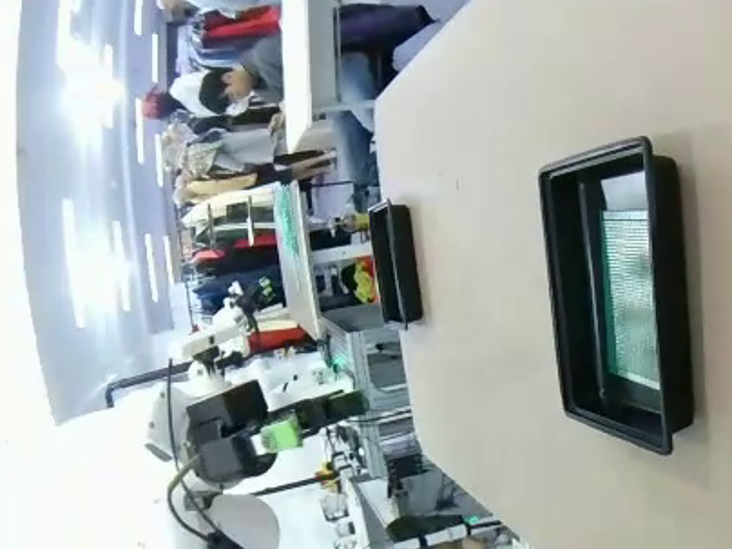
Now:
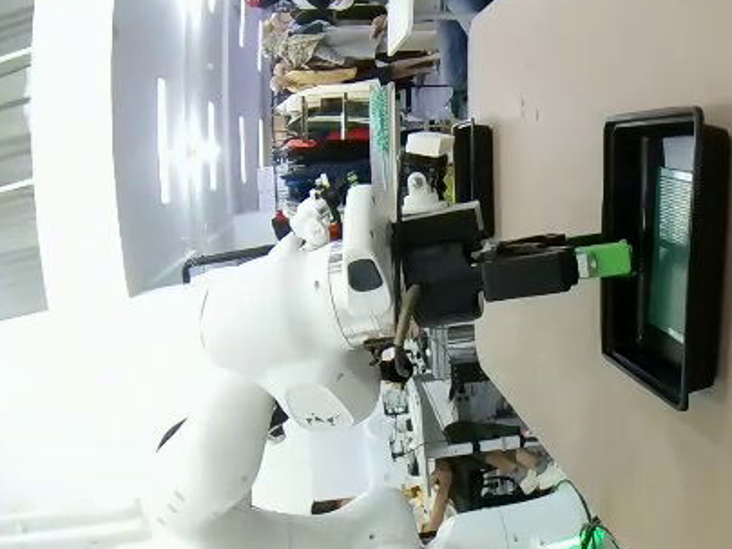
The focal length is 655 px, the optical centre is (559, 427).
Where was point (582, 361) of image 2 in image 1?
[540, 425]
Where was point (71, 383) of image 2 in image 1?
[7, 519]
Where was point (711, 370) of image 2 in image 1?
[688, 408]
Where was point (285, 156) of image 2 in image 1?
[194, 270]
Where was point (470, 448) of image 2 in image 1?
[416, 543]
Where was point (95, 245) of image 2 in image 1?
[16, 375]
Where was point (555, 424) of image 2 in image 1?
[512, 497]
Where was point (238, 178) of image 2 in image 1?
[149, 296]
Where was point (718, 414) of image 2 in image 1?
[703, 456]
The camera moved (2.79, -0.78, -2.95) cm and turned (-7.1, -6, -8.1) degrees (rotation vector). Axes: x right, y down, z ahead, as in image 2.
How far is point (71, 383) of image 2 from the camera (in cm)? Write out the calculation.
Same point in image 1: (7, 519)
Lens distortion: too large to triangulate
Depth by eye ≈ 343.2 cm
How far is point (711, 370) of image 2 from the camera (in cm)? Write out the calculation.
Same point in image 1: (688, 408)
Lens distortion: small
With the camera's turn undone = (688, 408) rotated by (7.1, 6, 8.1) degrees = (770, 349)
Parallax in x = 770 - 711 = 59 px
Pixels from centre = 770 - 559 = 211 px
Depth = (focal length · move right - pixels from centre · move ahead) / parallax = (655 · 2.79 - 211 · (-2.95)) / 59 = (1827.45 - (-622.45)) / 59 = 2449.9 / 59 = 41.5 cm
